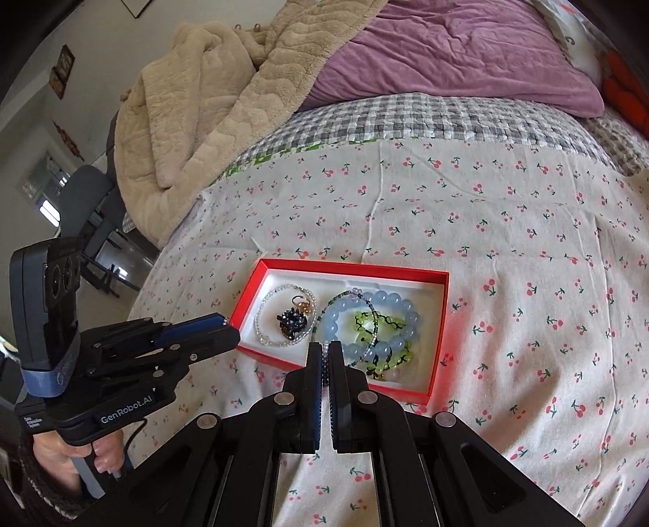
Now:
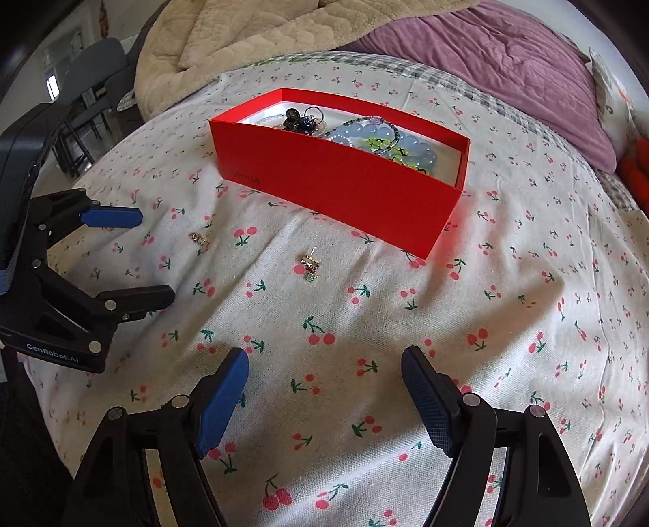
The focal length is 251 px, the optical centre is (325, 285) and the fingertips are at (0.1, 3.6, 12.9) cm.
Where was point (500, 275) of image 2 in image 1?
[493, 397]
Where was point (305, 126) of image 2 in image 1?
[298, 328]
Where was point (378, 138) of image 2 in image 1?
[362, 311]
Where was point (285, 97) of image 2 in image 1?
[270, 266]
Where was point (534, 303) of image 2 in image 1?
[524, 412]
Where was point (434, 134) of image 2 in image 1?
[413, 277]
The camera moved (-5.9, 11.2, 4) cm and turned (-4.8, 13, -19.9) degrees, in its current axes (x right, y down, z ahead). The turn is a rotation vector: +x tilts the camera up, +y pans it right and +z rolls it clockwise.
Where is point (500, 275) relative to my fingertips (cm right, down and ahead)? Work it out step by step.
Same point in image 1: (493, 397)
Lens distortion: too large to triangulate
Depth by eye ≈ 13.8 cm
Right of the camera ≈ 11.7 cm
Down from the camera ≈ -0.6 cm
Offset = (right, down, depth) − fingertips = (11.7, -0.6, 13.8) − (0.1, 3.6, 12.9) = (11.6, -4.2, 0.9) cm
Would the fingertips close on that exact spot? no
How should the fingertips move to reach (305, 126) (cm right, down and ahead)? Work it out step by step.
Same point in image 1: (298, 328)
Lens distortion: too large to triangulate
Depth by eye ≈ 15.1 cm
Right of the camera ≈ -1.5 cm
Down from the camera ≈ -11.2 cm
Offset = (right, down, depth) − fingertips = (-1.5, -11.2, 15.1) − (0.1, 3.6, 12.9) = (-1.6, -14.8, 2.2) cm
Would the fingertips close on that exact spot? no
